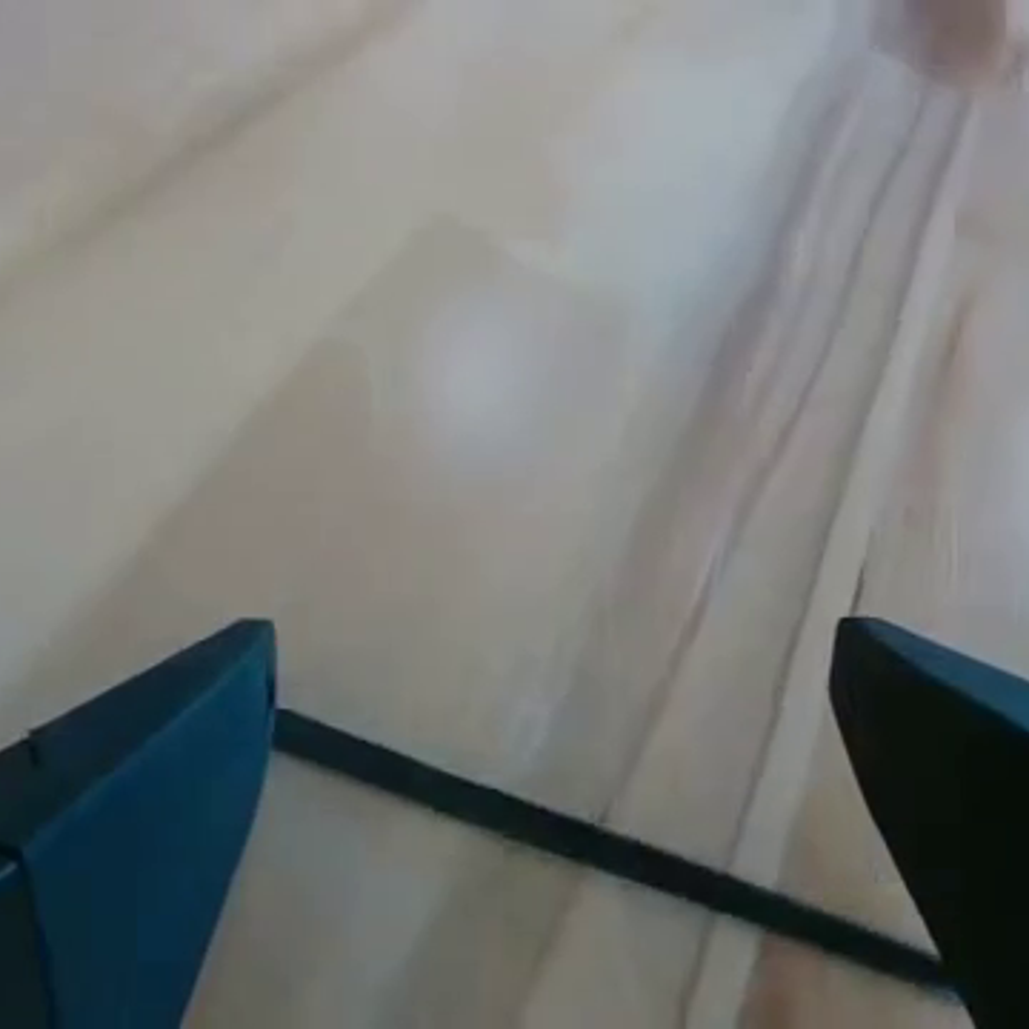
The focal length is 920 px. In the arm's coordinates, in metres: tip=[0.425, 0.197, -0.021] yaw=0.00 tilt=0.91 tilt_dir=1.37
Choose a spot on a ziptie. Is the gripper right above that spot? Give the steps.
Ziptie: at (587, 838)
Where the gripper would land: (559, 710)
Gap right in the image ≈ 0.003 m
Gap up in the image ≈ -0.017 m
Image right, in the arm's axes = (cos(yaw), sin(yaw)) = (cos(0.00), sin(0.00)) = (1.000, 0.000)
Image up, in the arm's axes = (-sin(yaw), cos(yaw)) = (0.000, 1.000)
Move = gap right × image right + gap up × image up = 0.003 × (1.000, 0.000) + (-0.017) × (0.000, 1.000) = (0.003, -0.017) m
Target = tip + move = (0.425, 0.197) + (0.003, -0.017) = (0.428, 0.180) m
Length of the move = √(0.003² + (-0.017)²) = 0.017 m
Lined up (within 0.02 m)? 0.017 < 0.02, so yes
